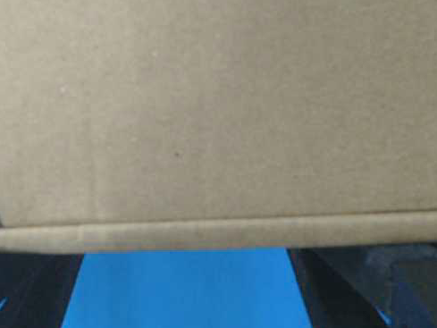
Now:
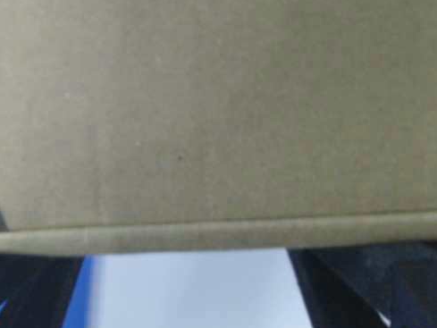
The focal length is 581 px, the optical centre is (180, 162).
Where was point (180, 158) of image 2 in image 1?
moved
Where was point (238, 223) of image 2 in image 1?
moved
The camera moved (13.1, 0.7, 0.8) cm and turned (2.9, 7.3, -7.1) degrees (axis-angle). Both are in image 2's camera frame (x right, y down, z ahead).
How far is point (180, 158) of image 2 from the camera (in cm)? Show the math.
In image 1: it moved, so can't triangulate
Depth by eye ≈ 9.4 cm
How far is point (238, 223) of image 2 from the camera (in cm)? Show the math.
In image 1: it moved, so can't triangulate
Depth by eye ≈ 9.7 cm
